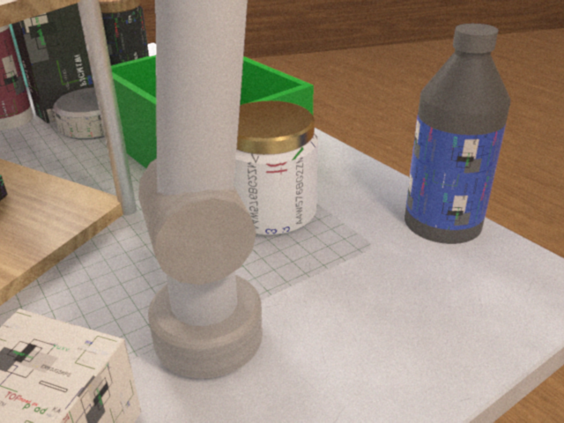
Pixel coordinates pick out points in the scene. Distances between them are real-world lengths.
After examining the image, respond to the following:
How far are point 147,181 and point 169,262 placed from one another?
57mm

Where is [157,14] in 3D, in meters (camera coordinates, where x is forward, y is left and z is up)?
(0.275, 0.060, 0.095)

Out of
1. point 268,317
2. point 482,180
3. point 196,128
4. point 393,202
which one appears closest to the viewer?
point 196,128

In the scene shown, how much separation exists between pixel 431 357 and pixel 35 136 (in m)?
0.528

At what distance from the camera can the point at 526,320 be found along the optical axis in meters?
0.419

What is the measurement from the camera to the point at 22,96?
699mm

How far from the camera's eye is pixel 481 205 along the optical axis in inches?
18.97

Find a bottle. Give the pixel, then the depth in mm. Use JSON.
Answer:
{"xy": [457, 141], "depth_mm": 443}

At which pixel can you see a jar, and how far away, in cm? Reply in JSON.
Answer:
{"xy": [277, 166], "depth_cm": 46.2}

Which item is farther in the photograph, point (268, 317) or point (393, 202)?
point (393, 202)

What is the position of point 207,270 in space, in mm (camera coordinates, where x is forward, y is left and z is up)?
(331, 43, -35)

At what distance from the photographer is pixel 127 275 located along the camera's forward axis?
1.522 feet

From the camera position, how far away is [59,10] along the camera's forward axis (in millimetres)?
664

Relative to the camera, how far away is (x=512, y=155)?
230.6cm

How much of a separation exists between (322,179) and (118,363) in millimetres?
325

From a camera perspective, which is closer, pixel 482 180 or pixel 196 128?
pixel 196 128

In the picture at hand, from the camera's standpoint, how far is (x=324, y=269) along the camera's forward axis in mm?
468

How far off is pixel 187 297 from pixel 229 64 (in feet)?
0.487

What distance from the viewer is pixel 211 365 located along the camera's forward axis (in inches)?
14.36
